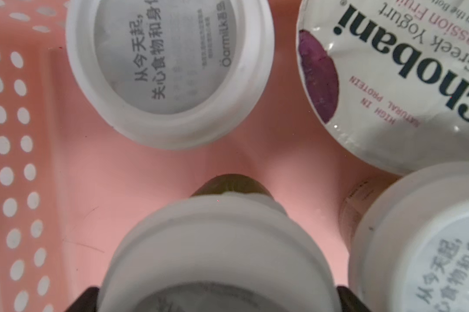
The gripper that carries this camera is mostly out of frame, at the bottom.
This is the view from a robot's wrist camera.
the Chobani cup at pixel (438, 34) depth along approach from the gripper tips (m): 0.048
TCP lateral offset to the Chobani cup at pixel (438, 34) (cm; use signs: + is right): 8.0
